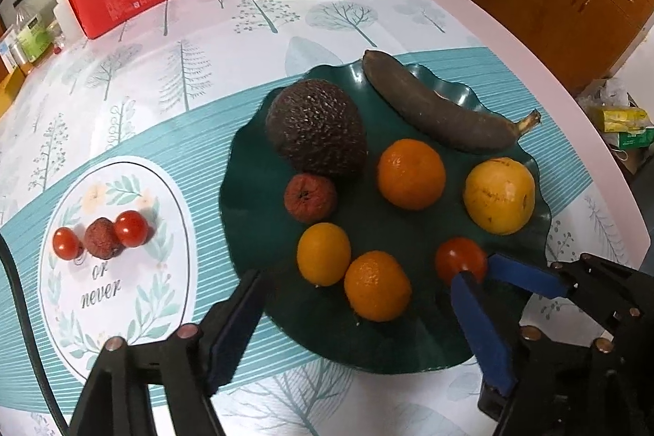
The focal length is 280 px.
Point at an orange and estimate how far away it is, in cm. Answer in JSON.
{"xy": [412, 176], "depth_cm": 16.7}
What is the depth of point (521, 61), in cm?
32.7
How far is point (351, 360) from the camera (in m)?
0.133
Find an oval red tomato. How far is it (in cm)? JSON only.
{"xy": [458, 255], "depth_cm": 16.2}
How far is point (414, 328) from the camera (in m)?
0.155
